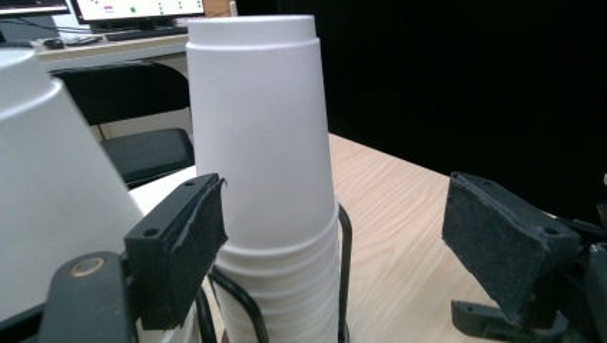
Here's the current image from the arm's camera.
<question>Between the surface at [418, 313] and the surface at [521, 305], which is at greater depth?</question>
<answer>The surface at [418, 313] sits farther back.</answer>
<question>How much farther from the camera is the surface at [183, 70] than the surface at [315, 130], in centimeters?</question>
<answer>I'd say 134 cm.</answer>
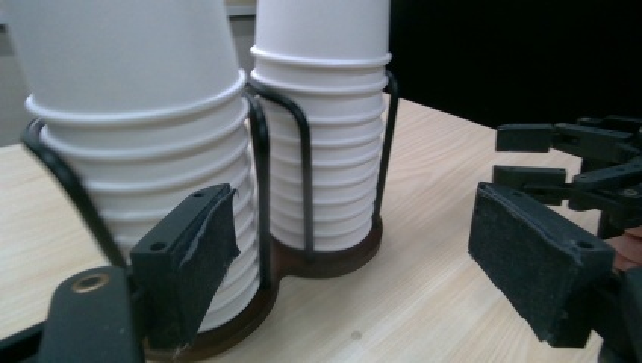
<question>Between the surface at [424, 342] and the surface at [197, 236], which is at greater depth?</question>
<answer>The surface at [424, 342] sits farther back.</answer>
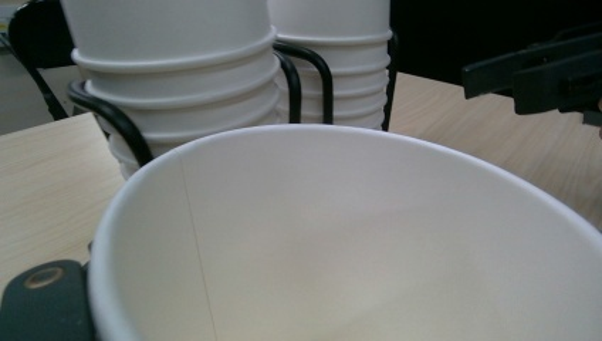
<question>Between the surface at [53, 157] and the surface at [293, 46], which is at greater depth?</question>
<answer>The surface at [53, 157] sits farther back.</answer>
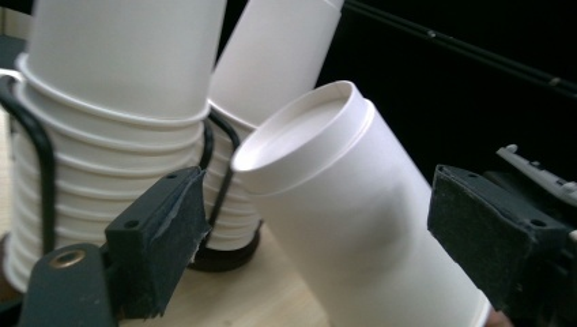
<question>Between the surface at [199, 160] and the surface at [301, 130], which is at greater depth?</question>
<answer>The surface at [199, 160] sits farther back.</answer>
